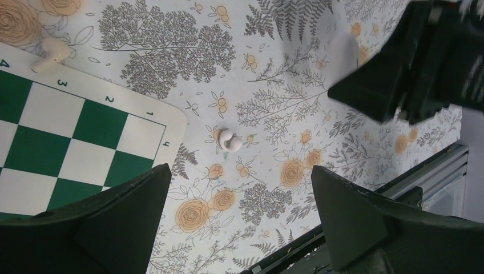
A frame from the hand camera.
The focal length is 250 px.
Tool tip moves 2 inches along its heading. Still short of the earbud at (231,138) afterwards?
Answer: Yes.
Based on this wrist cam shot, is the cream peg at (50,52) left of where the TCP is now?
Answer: Yes.
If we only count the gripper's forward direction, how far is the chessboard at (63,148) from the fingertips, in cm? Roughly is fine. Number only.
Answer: 5
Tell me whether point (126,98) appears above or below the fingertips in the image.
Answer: Above.
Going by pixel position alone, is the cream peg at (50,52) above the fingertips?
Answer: Yes.
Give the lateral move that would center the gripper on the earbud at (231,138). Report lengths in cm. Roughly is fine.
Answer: 1 left
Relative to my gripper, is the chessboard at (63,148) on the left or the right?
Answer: left
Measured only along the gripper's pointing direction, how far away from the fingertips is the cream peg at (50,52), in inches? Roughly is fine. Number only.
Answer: 4
